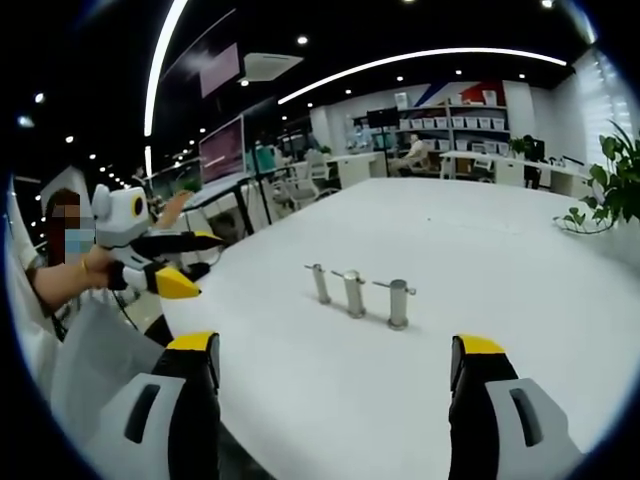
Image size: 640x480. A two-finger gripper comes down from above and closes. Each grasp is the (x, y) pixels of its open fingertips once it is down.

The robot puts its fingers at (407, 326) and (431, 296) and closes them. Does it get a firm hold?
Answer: No

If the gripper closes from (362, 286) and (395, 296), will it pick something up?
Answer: No

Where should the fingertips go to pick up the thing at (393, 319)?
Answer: [[381, 297], [417, 309]]

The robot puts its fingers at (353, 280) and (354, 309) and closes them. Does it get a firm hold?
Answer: Yes

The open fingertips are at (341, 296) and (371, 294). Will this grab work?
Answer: Yes

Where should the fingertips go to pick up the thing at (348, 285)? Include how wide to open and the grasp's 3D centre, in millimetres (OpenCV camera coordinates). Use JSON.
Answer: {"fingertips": [[334, 298], [375, 288]], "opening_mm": 54, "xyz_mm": [32, 63, 265]}

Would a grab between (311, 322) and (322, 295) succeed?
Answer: No

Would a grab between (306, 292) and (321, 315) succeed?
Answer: No

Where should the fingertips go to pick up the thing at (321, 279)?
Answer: [[317, 295], [325, 274]]

